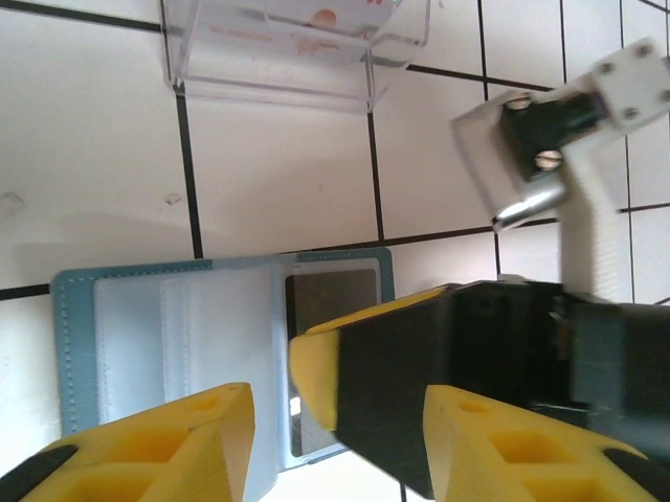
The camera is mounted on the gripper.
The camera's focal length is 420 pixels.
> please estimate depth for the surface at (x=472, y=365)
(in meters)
It's about 0.119 meters away.
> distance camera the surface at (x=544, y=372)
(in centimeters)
Somewhere near 11.4 centimeters.
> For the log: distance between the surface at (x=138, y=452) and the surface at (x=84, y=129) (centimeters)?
Estimated: 13.1 centimeters.
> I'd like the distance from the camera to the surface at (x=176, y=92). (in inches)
That's 6.8 inches.
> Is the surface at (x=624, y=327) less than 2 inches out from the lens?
no
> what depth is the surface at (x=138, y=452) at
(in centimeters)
Depth: 7.1 centimeters.
